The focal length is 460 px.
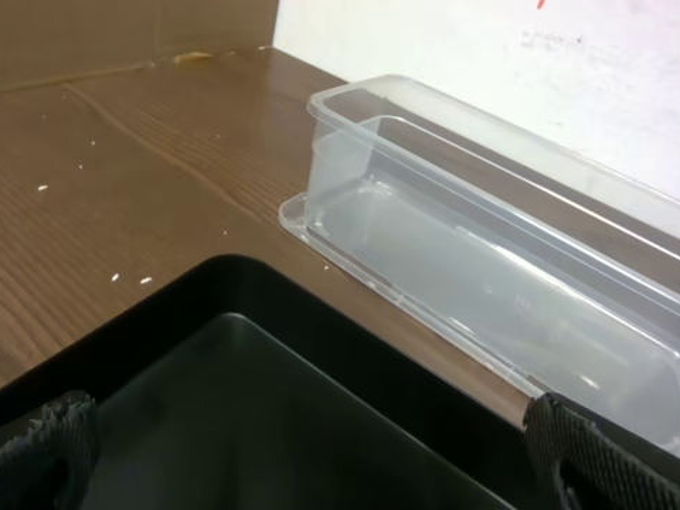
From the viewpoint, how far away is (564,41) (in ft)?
1.631

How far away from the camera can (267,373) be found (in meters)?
0.257

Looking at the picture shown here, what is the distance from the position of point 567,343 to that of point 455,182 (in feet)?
0.395

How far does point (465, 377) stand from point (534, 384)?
46 mm

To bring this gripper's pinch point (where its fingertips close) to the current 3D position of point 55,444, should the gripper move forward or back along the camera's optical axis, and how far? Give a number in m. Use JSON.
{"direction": "back", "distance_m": 0.019}

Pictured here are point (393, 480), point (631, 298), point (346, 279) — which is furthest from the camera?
point (346, 279)

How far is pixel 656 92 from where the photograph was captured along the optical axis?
1.559ft

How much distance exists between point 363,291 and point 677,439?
0.204 meters

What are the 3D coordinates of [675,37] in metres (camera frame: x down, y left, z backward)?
(-0.206, -0.316, -0.450)

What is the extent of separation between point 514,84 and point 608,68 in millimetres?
92

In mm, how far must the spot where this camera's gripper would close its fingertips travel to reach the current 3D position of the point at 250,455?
144

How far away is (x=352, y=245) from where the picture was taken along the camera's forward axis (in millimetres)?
351

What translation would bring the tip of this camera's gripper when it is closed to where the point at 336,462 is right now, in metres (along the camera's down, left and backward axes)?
(0.069, -0.004, -0.132)

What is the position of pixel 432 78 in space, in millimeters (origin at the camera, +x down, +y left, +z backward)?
(-223, -116, -589)

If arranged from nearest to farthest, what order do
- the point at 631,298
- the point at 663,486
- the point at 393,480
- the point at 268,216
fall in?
the point at 663,486 → the point at 393,480 → the point at 631,298 → the point at 268,216

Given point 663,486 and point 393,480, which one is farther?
point 393,480

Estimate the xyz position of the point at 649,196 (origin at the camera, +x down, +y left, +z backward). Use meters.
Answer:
(-0.041, -0.217, -0.334)

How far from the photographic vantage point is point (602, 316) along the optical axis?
26.4 cm

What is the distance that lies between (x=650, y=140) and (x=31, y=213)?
0.579m

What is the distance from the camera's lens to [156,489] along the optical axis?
19.7 cm

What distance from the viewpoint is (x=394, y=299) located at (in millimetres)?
331

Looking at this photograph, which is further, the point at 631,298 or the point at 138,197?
the point at 138,197

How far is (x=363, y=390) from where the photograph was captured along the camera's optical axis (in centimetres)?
25.8

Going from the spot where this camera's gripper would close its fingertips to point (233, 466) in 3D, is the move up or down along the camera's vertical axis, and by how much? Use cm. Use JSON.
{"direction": "down", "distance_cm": 6.6}

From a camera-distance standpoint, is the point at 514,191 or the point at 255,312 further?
the point at 514,191

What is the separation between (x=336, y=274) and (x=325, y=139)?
3.79 inches

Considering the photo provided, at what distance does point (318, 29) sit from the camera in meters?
0.646
